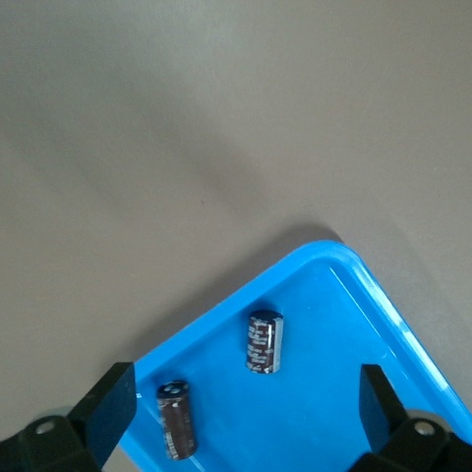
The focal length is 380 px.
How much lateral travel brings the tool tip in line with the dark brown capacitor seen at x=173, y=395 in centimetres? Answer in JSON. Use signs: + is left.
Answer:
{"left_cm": 7.4}
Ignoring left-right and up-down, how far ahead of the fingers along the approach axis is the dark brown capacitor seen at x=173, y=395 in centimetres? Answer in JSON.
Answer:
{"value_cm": 15.4}
